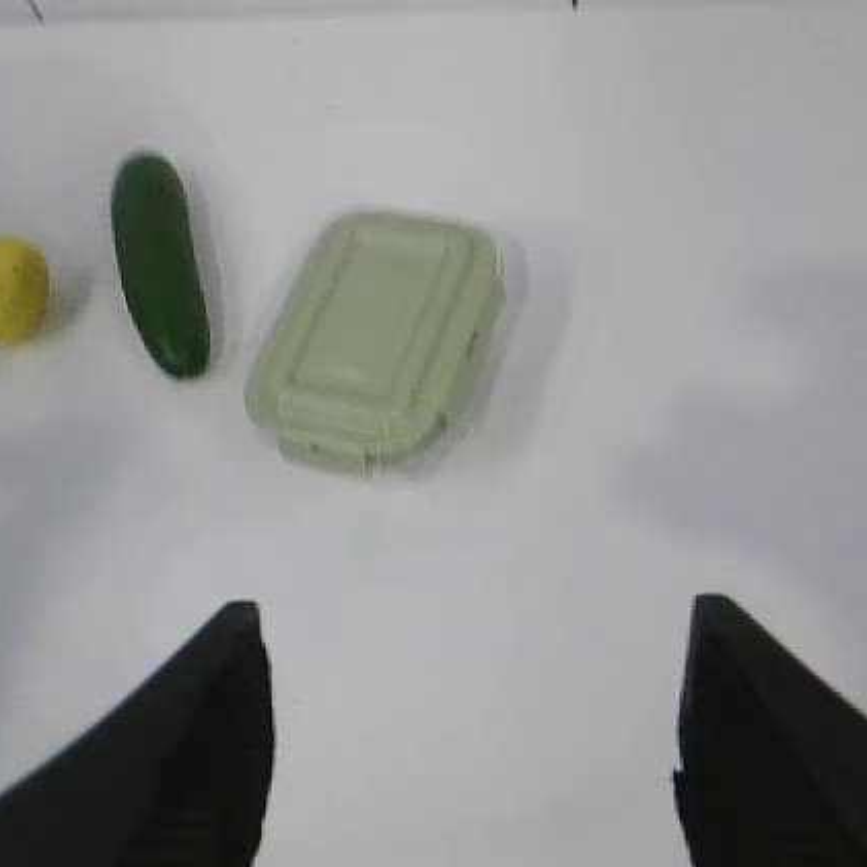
Could you tell me whether the lunch box would fit into a gap 20 centimeters wide? True or false? true
Do you think the lemon or the lunch box is closer to the camera? Use a full sentence. Out of the lemon and the lunch box, closest to the camera is the lunch box.
